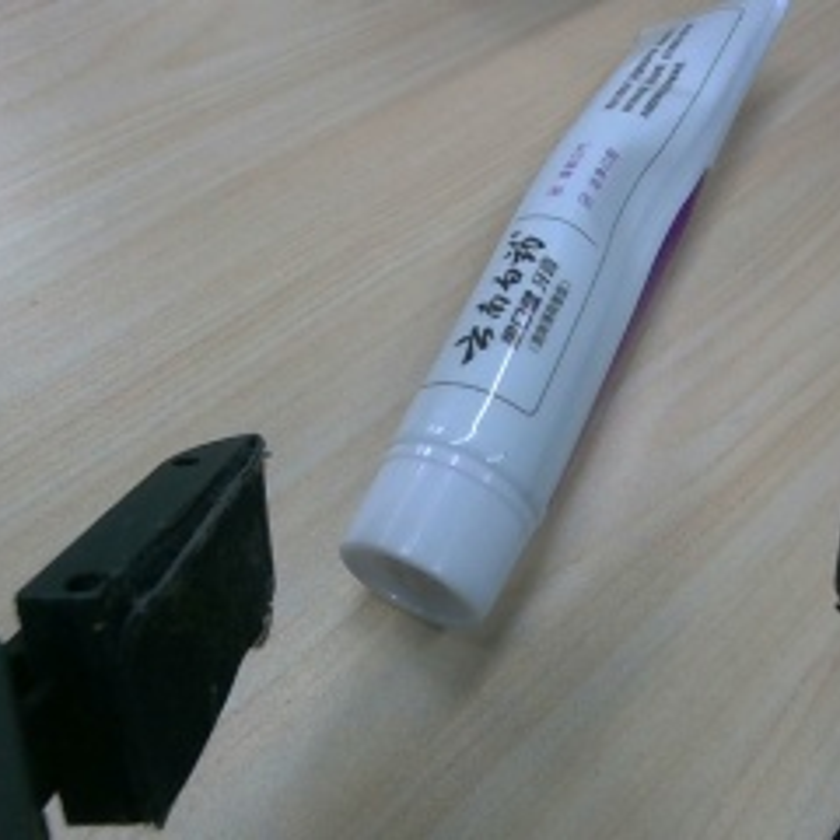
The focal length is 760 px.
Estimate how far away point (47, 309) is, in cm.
16.6
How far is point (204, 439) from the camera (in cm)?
15.2
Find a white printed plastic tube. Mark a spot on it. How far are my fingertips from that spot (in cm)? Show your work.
Where the fingertips would meet: at (562, 471), depth ≈ 11.4 cm
White printed plastic tube: at (449, 516), depth ≈ 11.7 cm
Ahead = object depth - fingertip depth = 11.7 - 11.4 = 0.3 cm
Right of the fingertips ≈ -1.7 cm
Down from the fingertips ≈ 0.7 cm
Distance = √(ahead² + right² + down²) = √(0.3² + (-1.7)² + 0.7²) = 1.9 cm
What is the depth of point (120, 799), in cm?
6.5
